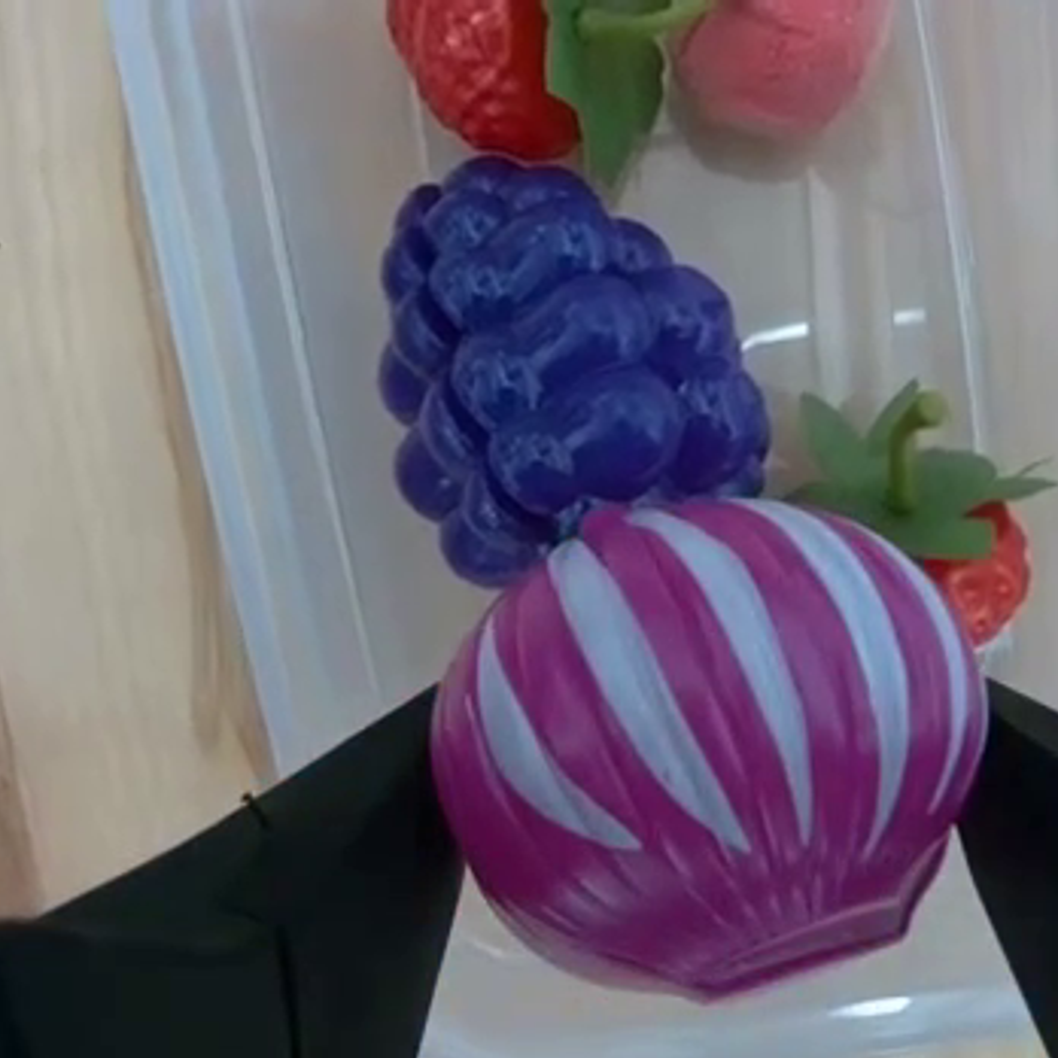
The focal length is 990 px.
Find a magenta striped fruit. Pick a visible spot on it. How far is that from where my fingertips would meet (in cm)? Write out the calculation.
Where the fingertips would meet: at (707, 718), depth: about 10.9 cm
Magenta striped fruit: at (712, 712), depth: about 7.4 cm
Ahead = object depth - fingertip depth = 7.4 - 10.9 = -3.5 cm
Right of the fingertips: about -0.3 cm
Down from the fingertips: about -0.6 cm
Distance = sqrt(ahead^2 + right^2 + down^2) = sqrt((-3.5)^2 + (-0.3)^2 + (-0.6)^2) = 3.6 cm
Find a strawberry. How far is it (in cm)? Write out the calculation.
Position in the image: (928, 497)
Opposite edges: (804, 399), (1029, 575)
Span in pixels = sqrt((1029 - 804)^2 + (575 - 399)^2) = 286 px
Physical span: about 4.3 cm
Depth = focal length * physical span / span in pixels = 990 * 4.3 / 286 = 14.9 cm
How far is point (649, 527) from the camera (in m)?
0.085
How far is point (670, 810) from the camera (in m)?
0.073
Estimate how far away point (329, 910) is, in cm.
6.5
